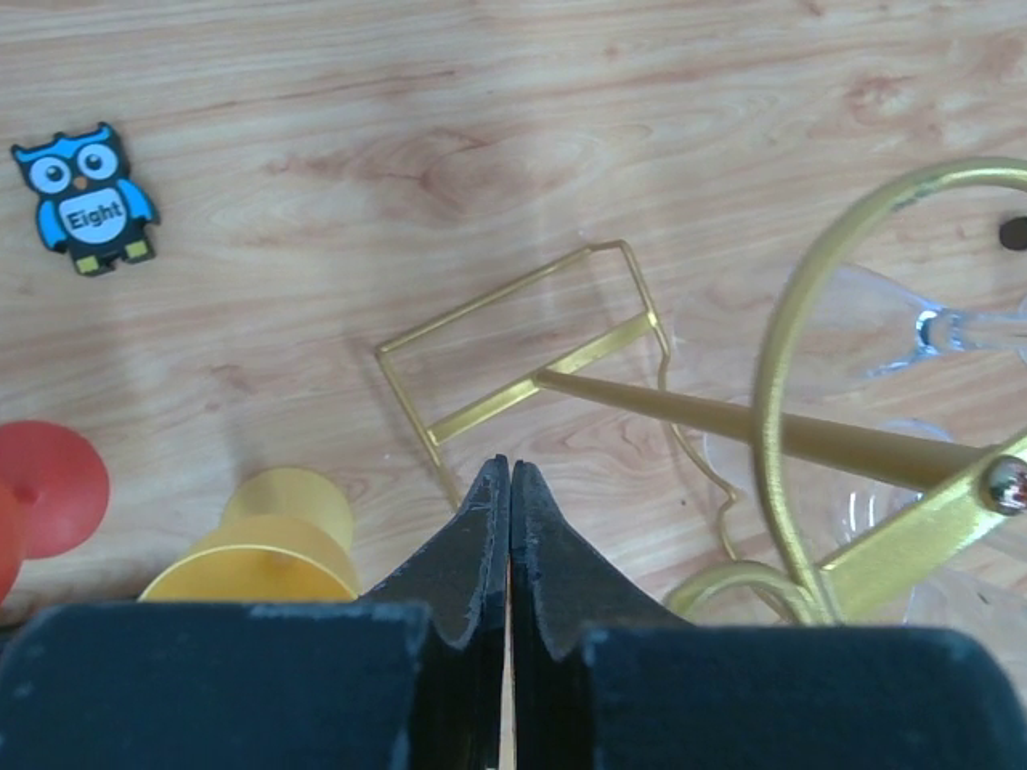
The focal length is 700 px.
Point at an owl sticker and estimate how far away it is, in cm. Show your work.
Location: (95, 212)
Opposite edges: (68, 136), (113, 268)
Size in the image = sqrt((113 - 68)^2 + (268 - 136)^2) = 139 px
True size ≈ 6.8 cm
Depth = focal length * true size / size in the image = 700 * 6.8 / 139 = 34.2 cm
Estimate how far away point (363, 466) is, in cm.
41.4
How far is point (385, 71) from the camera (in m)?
0.40
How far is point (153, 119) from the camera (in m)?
0.37
